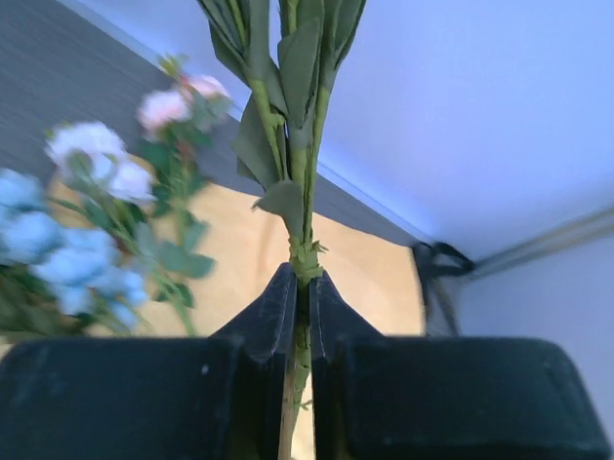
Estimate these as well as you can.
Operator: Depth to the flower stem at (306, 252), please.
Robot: 12.4 cm
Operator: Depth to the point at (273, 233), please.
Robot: 54.2 cm
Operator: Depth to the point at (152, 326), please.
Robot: 41.3 cm
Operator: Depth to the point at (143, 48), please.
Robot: 57.6 cm
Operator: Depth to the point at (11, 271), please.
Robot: 34.3 cm
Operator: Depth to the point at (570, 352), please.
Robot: 52.0 cm
